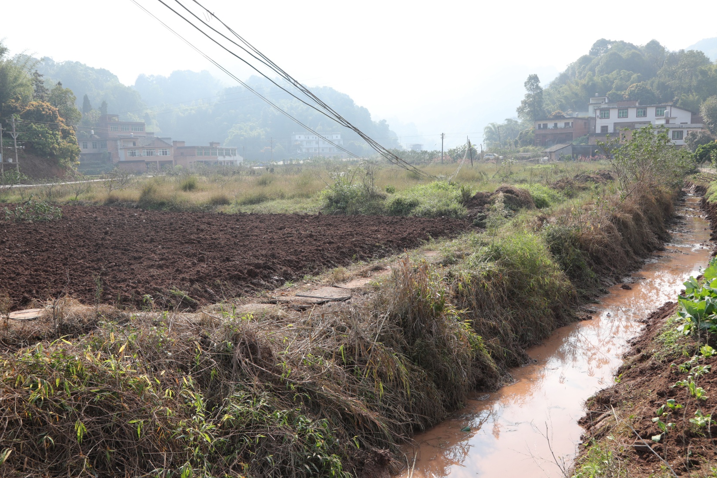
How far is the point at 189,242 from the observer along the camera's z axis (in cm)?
1066

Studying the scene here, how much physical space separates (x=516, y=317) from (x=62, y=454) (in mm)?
5779

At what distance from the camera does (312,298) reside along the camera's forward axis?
6.25 meters

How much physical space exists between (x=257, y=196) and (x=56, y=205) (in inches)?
304

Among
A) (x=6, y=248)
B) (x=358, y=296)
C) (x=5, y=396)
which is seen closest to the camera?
(x=5, y=396)

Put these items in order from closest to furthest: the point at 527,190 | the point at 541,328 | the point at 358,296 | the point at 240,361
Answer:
the point at 240,361 → the point at 358,296 → the point at 541,328 → the point at 527,190

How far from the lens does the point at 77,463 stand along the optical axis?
9.91 ft

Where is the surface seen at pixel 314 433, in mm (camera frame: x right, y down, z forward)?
(-341, 1517, 3815)

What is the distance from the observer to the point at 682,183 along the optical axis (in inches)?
956

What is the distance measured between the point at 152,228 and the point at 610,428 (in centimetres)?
1146

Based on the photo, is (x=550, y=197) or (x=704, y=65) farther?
(x=704, y=65)

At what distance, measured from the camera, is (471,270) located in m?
6.97

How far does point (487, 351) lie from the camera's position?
20.0ft

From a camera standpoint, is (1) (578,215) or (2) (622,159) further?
(2) (622,159)

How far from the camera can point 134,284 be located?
22.9 ft

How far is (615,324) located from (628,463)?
4.93m

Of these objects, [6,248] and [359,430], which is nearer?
[359,430]

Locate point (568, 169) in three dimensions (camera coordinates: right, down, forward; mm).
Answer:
(12757, -4177, 30153)

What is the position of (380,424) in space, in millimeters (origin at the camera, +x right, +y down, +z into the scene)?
(196, 1654, 4377)

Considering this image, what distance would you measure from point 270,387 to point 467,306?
3.18 m

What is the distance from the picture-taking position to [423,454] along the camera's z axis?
182 inches

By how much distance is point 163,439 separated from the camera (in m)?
3.30

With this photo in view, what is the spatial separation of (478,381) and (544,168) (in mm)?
28668
